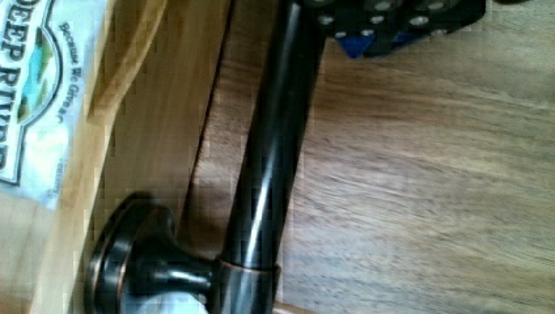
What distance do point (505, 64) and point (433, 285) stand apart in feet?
0.400

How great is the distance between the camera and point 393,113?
21.7 centimetres

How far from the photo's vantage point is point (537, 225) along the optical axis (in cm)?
20.6

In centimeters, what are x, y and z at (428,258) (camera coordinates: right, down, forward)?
(7.5, 5.5, 21.0)

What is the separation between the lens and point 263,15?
0.741ft

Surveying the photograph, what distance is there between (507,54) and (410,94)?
0.179 feet

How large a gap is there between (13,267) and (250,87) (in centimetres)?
16.0

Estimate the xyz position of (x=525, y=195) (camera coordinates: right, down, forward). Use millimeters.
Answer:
(124, 22, 208)

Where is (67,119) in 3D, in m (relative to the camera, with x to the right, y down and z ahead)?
(-0.097, -0.015, 0.181)

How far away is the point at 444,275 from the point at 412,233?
0.026 metres

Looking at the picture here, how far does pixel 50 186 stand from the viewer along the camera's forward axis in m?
0.185

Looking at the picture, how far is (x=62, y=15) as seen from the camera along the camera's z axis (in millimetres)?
179

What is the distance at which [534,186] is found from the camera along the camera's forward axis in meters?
0.208

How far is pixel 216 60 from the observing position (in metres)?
0.220

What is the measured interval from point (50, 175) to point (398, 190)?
169mm

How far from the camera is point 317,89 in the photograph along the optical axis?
22.1 centimetres

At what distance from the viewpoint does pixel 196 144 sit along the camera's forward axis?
0.714 ft

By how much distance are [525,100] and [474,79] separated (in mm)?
28
